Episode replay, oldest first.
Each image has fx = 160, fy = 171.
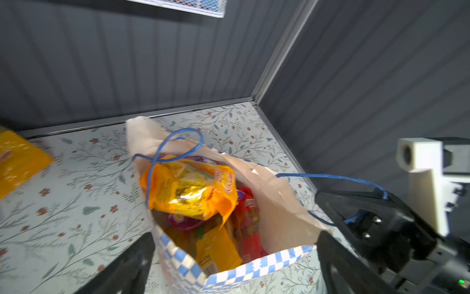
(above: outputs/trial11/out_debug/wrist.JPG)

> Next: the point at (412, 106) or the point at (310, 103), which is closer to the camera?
point at (412, 106)
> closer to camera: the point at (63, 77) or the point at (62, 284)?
point at (62, 284)
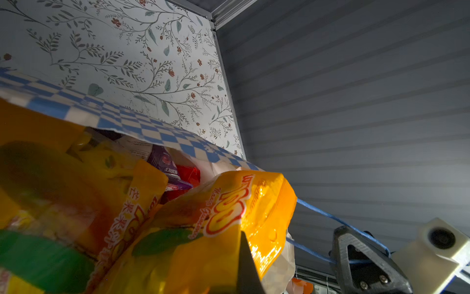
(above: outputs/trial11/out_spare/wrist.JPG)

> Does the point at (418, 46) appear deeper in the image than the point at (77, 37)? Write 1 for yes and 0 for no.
1
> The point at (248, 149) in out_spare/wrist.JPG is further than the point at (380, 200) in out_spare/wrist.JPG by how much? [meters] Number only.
0.215
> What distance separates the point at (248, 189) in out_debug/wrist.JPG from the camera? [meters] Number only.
0.398
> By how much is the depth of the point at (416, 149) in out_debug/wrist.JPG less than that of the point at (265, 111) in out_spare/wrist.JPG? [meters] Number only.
0.451
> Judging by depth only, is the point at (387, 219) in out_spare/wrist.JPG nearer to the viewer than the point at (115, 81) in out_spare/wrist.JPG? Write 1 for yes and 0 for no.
0
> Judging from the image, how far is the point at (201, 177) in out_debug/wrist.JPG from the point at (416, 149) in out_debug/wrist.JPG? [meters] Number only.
0.255
